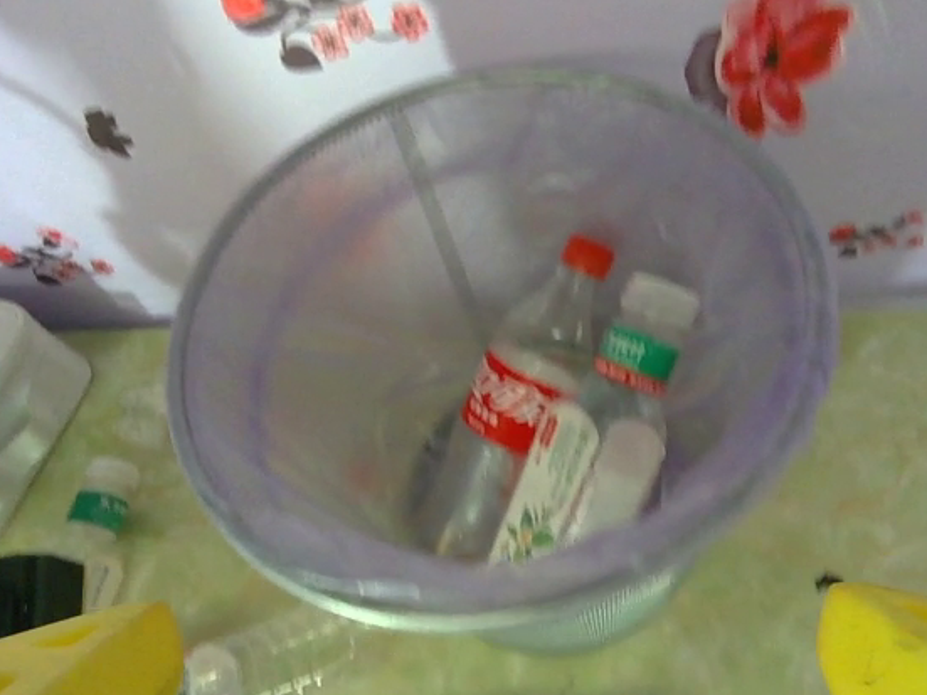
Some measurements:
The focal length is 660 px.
Operator: From the camera's view, to reach the red-labelled bottle at <522, 408>, which way must the bin at <246, 520> travel horizontally?
Robot: right
Operator: Would carrying the red-labelled bottle at <522, 408> to the bin at <246, 520> move it farther from the camera or closer to the camera?
Robot: closer
Operator: To land on the red-labelled bottle at <522, 408>, should the bin at <246, 520> move up or down on screen?
Robot: up
